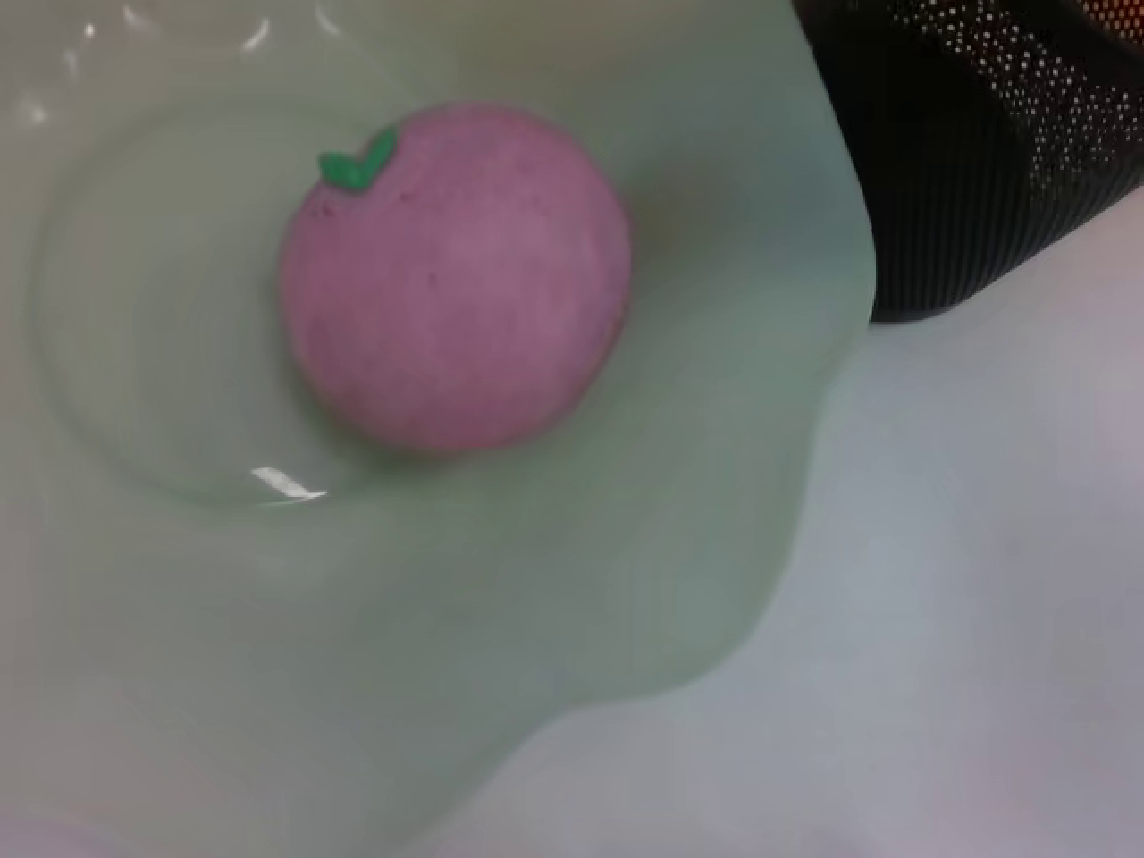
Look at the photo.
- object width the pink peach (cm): 6.4
